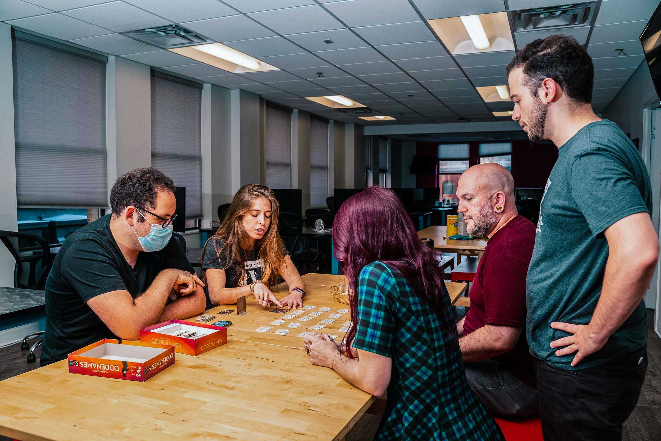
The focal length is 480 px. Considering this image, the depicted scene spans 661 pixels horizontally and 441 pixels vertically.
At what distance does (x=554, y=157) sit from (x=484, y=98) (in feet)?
23.7

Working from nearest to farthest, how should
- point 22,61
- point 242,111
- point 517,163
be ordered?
point 22,61, point 242,111, point 517,163

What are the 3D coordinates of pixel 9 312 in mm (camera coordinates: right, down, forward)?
(-1895, 544, 2832)

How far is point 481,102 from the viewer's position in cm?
814

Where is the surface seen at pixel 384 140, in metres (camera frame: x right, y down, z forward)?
(1.60, -2.39, 14.32)

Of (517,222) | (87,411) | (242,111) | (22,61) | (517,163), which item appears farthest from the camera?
(517,163)

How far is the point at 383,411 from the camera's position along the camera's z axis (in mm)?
1582

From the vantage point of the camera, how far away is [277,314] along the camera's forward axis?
209cm

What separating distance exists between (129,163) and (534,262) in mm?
4992

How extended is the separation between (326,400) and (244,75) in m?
5.52

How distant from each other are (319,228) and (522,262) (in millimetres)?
5153

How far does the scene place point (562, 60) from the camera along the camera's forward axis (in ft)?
4.22

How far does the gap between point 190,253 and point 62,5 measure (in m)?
2.35

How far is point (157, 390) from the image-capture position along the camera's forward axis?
4.19 feet

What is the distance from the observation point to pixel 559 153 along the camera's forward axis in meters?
1.32

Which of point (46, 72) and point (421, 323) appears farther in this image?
point (46, 72)

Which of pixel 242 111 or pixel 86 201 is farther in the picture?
pixel 242 111

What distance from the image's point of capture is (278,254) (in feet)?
8.63

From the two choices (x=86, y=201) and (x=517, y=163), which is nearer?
(x=86, y=201)

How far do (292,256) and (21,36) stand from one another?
349 centimetres

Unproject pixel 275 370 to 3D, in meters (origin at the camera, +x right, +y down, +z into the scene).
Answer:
(-0.17, 0.45, 1.43)

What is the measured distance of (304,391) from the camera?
1.28 meters

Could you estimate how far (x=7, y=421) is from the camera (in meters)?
1.10
